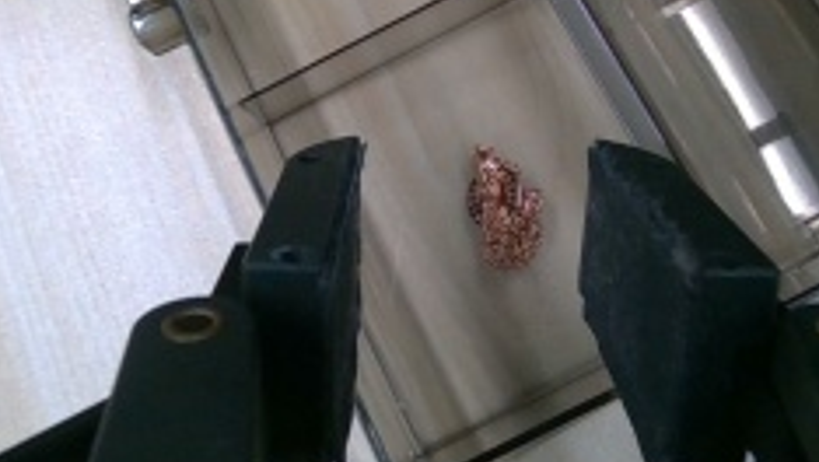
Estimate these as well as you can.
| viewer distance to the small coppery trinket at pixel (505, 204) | 14 cm. |
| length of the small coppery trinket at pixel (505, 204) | 2 cm. |
